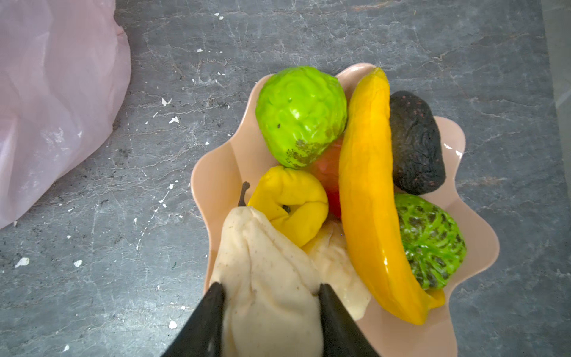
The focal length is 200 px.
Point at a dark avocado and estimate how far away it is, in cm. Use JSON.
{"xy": [413, 145], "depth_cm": 15.9}
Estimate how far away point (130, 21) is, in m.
0.248
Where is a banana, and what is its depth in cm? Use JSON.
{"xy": [367, 185], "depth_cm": 13.2}
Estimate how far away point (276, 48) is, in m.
0.259
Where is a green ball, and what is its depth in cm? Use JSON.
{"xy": [299, 114], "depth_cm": 13.7}
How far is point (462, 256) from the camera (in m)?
0.147
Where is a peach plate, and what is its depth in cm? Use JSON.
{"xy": [463, 145], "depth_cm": 18.1}
